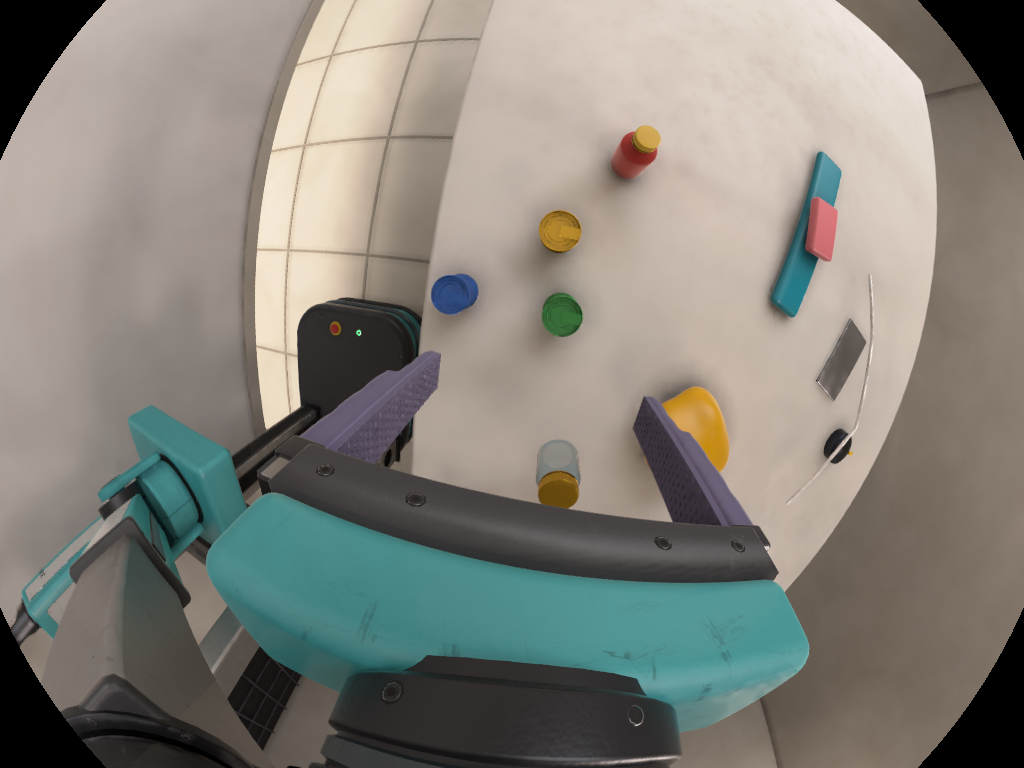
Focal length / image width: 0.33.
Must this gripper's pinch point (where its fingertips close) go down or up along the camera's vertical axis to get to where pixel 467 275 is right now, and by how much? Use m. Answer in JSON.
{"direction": "up", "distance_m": 0.151}

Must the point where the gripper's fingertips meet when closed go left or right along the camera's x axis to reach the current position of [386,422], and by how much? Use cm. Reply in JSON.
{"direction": "left", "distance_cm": 7.0}

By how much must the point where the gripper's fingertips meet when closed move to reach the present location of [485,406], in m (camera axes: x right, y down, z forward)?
(-0.057, 0.029, 0.296)

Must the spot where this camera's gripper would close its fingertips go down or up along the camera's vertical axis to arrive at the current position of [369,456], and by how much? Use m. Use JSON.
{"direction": "down", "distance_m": 0.024}

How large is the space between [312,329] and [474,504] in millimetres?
1215

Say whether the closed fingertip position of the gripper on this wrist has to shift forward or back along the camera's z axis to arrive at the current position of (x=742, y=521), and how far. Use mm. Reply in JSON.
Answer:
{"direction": "back", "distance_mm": 115}

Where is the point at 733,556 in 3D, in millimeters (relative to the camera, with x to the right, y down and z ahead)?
(56, 43, 64)

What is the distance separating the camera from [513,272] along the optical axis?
0.432m

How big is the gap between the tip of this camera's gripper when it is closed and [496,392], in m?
0.289

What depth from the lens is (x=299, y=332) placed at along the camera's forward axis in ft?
3.451

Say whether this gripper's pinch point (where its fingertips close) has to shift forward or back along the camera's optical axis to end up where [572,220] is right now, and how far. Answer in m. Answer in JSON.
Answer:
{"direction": "forward", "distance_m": 0.147}

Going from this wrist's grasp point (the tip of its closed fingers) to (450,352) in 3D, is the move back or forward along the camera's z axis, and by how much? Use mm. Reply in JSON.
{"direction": "forward", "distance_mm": 272}

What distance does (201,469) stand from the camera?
379mm

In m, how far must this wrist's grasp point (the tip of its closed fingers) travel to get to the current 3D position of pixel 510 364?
0.272

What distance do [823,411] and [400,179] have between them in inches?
57.71

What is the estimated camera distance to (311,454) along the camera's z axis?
7.5 centimetres

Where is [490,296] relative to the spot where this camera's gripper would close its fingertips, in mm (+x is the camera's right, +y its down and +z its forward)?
(-47, -124, 239)

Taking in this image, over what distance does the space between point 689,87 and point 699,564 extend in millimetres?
569

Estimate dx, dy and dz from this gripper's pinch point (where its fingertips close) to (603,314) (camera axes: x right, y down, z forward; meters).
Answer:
(0.106, -0.099, 0.231)

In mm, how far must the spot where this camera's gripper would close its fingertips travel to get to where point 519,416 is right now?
299
